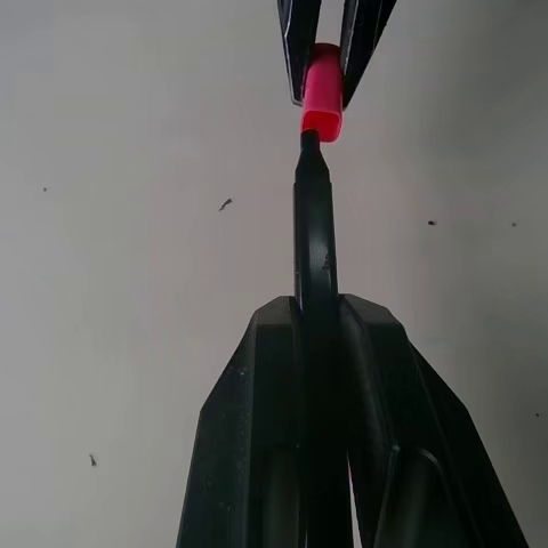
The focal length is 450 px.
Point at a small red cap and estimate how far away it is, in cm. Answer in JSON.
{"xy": [322, 91], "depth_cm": 10.4}
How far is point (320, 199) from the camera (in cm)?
10.0
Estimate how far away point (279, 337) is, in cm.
7.2
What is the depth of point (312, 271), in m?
0.092
